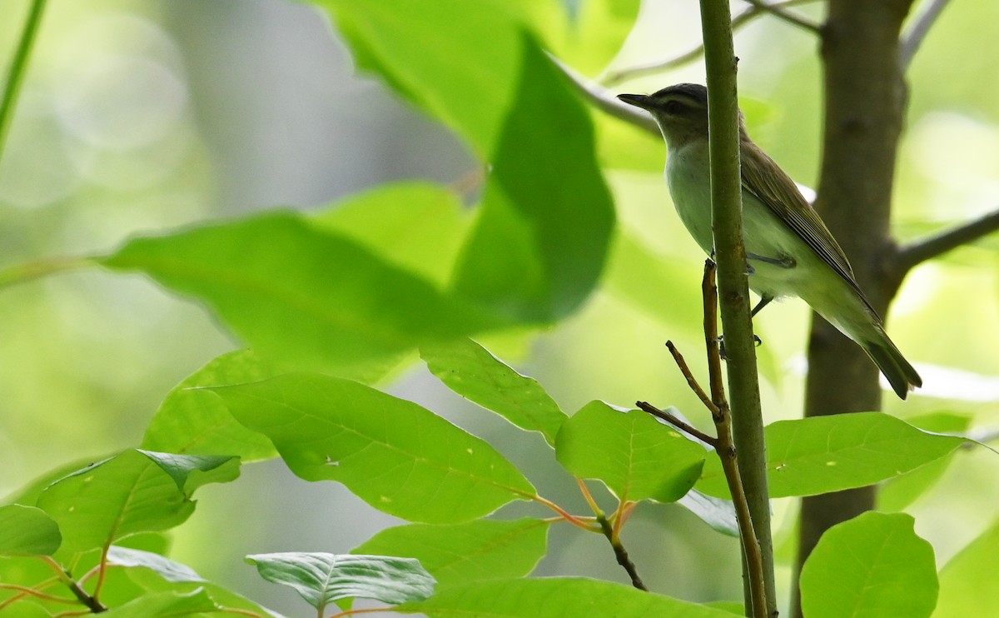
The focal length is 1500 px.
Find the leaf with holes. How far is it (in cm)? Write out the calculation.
Location: (376, 448)
Edge pixels: (215, 388), (524, 499)
Span in the image = √((524 - 215)² + (499 - 388)²) = 328 px
Actual span ≈ 10.0 cm
Depth = focal length · actual span / span in the image = 1500 · 10.0 / 328 = 45.7 cm
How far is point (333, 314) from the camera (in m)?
0.354
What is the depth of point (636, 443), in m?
0.442
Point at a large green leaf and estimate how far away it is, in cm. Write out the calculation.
Location: (300, 290)
Edge pixels: (101, 260), (491, 323)
Span in the image = √((491 - 101)² + (323 - 260)²) = 395 px
Actual span ≈ 9.5 cm
Depth = focal length · actual span / span in the image = 1500 · 9.5 / 395 = 36.1 cm
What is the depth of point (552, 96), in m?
0.354
